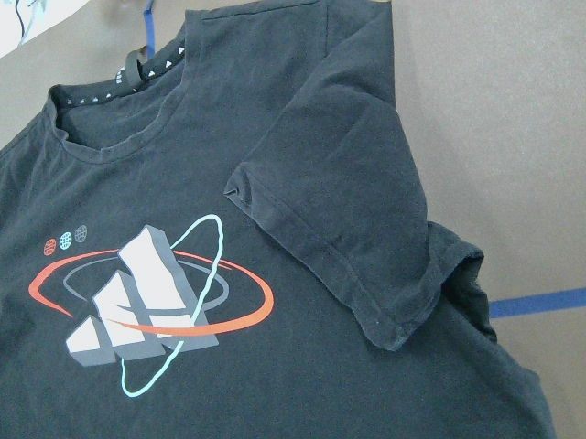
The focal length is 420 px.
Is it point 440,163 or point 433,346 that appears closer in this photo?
point 433,346

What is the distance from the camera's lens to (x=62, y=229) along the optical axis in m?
0.42

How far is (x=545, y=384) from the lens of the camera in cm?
23.4

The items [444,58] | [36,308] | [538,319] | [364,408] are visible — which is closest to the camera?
[538,319]

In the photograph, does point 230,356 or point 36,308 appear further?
point 36,308

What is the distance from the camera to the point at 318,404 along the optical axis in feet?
0.92

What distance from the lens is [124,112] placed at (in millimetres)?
425

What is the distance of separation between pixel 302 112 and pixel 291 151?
3.1 cm

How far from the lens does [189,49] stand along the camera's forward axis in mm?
392

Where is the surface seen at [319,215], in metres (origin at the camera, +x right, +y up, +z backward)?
(0.018, 0.002, -0.299)

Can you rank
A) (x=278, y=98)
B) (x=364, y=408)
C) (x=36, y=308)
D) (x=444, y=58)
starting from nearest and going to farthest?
(x=364, y=408) → (x=444, y=58) → (x=278, y=98) → (x=36, y=308)

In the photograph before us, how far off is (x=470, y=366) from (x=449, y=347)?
0.01 metres

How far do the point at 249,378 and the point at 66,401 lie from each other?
0.618 feet

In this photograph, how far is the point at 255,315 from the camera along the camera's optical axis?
12.45 inches

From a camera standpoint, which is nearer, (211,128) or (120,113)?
(211,128)

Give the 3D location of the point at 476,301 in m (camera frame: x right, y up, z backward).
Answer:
(0.106, -0.048, -0.246)

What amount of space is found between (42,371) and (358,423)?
0.30 metres

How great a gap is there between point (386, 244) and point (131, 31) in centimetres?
36.4

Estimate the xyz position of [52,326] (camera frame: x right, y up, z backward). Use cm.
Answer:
(-22.9, -10.4, -40.1)

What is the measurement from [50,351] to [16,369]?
50 mm

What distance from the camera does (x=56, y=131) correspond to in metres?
0.45

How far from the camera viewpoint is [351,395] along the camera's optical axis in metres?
0.27

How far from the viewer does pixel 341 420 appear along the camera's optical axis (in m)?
0.27
